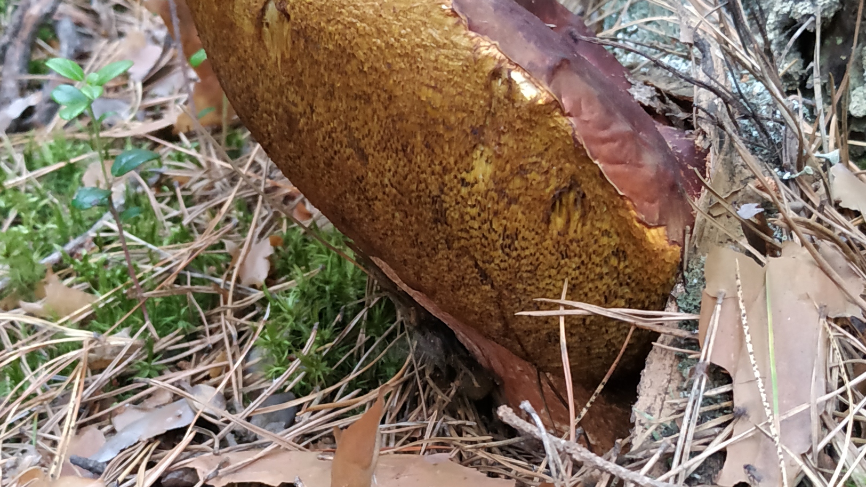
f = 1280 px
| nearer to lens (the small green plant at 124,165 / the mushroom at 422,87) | The mushroom. |
